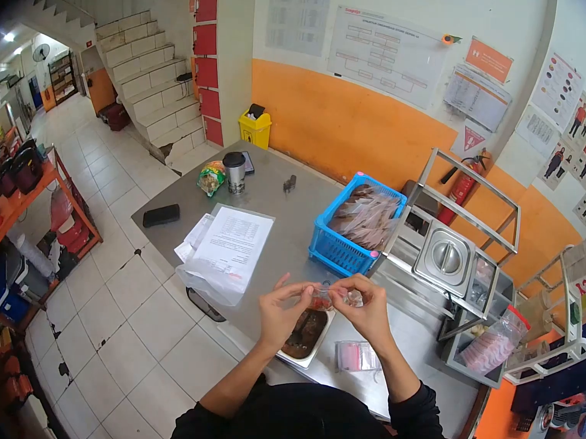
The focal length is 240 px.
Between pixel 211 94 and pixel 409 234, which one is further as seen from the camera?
pixel 211 94

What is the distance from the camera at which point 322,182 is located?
3.330 feet

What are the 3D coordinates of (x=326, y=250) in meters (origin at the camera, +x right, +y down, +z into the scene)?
(0.115, 0.107, 0.803)

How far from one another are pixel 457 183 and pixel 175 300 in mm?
2082

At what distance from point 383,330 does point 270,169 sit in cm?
86.8

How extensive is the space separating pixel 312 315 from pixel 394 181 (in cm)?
140.3

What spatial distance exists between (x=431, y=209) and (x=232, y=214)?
1251 millimetres

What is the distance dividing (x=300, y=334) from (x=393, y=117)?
157.0 cm

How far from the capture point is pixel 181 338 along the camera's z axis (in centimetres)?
121.0

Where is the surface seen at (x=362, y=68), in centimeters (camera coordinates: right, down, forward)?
(49.5, -112.0, 142.2)

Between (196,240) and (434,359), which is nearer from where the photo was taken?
(434,359)

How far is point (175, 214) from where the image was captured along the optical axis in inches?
33.16

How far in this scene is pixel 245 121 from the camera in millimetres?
2180

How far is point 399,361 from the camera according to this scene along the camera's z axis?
0.970 ft

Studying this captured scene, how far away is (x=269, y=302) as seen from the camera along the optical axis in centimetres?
33.9

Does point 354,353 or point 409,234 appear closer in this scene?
point 354,353

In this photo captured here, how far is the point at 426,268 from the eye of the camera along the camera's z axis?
506 millimetres

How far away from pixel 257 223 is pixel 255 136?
1612 millimetres

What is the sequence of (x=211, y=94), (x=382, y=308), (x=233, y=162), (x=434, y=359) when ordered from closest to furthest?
(x=382, y=308) → (x=434, y=359) → (x=233, y=162) → (x=211, y=94)

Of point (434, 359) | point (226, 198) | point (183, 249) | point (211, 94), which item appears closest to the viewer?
point (434, 359)

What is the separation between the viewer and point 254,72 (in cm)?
206.1

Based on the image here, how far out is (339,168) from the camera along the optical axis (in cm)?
210.3

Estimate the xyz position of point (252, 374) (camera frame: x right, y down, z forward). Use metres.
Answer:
(-0.067, 0.247, 0.315)
